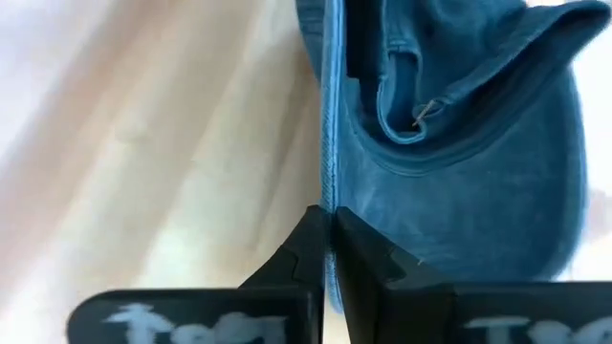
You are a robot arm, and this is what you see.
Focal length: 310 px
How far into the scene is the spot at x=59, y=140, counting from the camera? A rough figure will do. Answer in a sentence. In this image, the depth of the spot at x=59, y=140 is roughly 15 centimeters.
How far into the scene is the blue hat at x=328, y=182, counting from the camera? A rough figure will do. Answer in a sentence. In this image, the depth of the blue hat at x=328, y=182 is roughly 10 centimeters.
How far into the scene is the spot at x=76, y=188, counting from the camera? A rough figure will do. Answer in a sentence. In this image, the depth of the spot at x=76, y=188 is roughly 15 centimeters.
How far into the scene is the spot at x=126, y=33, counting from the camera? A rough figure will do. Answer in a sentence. In this image, the depth of the spot at x=126, y=33 is roughly 18 centimeters.
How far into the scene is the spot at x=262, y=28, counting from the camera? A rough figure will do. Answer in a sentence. In this image, the depth of the spot at x=262, y=28 is roughly 20 centimeters.
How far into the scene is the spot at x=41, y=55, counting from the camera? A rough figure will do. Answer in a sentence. In this image, the depth of the spot at x=41, y=55 is roughly 16 centimeters.
